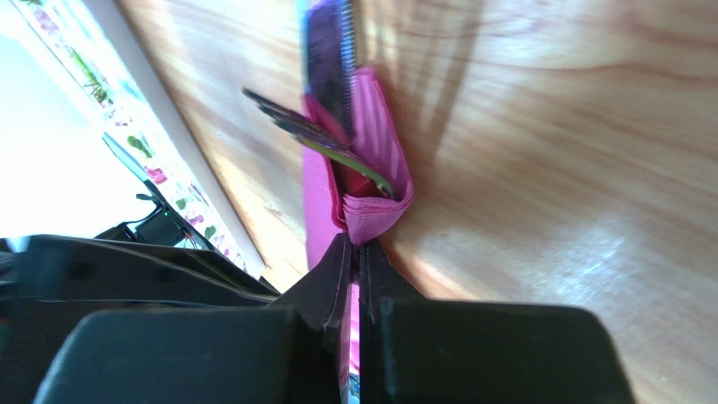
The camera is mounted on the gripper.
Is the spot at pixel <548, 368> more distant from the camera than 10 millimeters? yes
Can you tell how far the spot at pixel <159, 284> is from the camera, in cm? Roughly 15.7 centimeters.
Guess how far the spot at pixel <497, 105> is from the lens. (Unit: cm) 7.9 centimeters, roughly.
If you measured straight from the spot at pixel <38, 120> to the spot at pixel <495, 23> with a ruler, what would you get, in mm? Roughly 860 millimeters in a straight line.
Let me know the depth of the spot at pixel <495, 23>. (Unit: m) I'd say 0.069 meters.
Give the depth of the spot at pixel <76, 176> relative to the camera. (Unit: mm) 761 millimeters from the camera.
